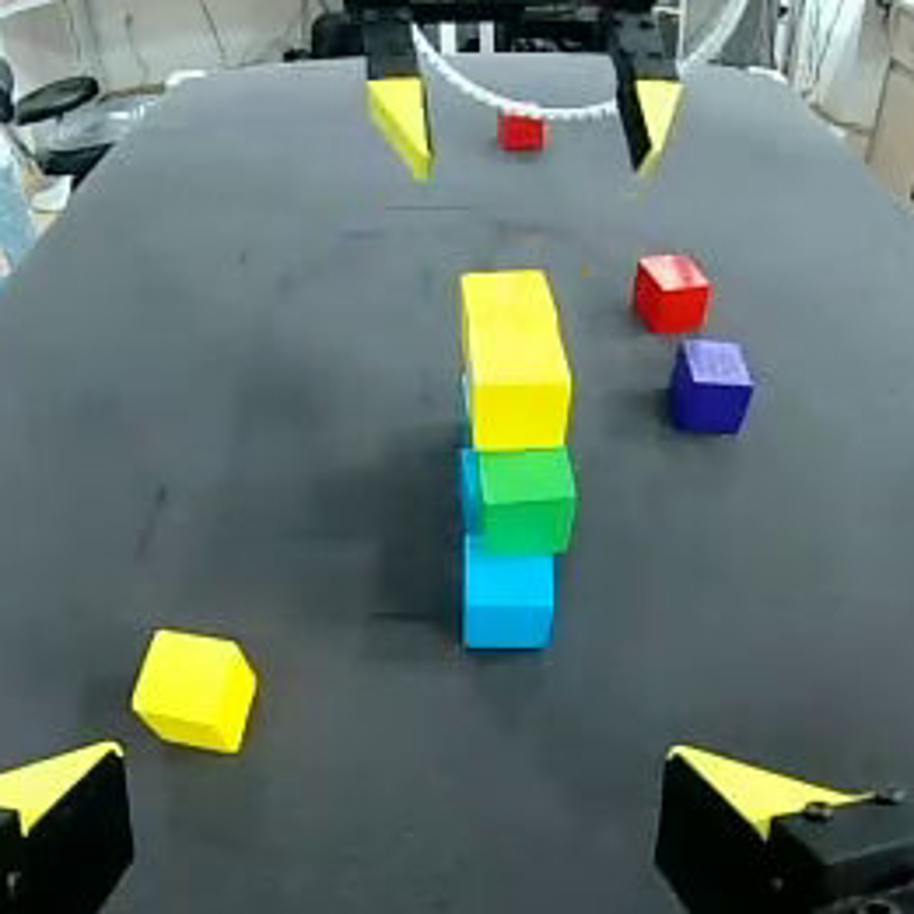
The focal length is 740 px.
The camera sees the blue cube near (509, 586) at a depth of 25 cm.
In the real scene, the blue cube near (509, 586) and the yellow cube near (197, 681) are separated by 11 cm, point to point.
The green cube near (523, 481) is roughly 3 cm across.
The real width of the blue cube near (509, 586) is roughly 3 cm.
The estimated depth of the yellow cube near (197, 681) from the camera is 23 cm.
